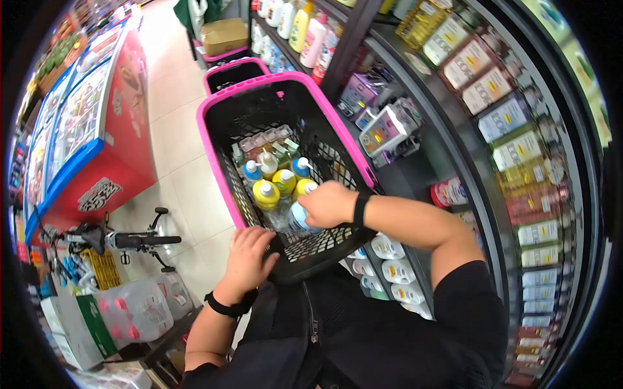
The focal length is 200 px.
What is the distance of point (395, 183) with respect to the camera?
68.2 cm

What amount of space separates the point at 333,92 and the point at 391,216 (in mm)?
481

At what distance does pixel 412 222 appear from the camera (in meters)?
0.29

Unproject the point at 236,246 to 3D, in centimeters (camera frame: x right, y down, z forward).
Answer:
(-15.5, 11.3, 37.6)

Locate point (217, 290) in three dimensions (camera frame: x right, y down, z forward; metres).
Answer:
(-0.187, 0.195, 0.325)

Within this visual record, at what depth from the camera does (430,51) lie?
32.7cm

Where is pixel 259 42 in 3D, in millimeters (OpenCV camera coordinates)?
(-318, -900, 933)

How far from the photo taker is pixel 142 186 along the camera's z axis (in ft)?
3.27

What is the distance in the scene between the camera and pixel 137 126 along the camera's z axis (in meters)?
0.93

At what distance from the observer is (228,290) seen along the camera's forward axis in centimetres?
32.4

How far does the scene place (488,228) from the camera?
0.31 meters

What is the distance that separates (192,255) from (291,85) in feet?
3.93

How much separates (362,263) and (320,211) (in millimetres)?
960

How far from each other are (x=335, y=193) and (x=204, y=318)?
0.36 metres

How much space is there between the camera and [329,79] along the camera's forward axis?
1.892 feet

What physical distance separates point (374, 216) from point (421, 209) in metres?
0.08

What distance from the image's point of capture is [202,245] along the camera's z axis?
3.733ft

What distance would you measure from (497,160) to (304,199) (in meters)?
0.47
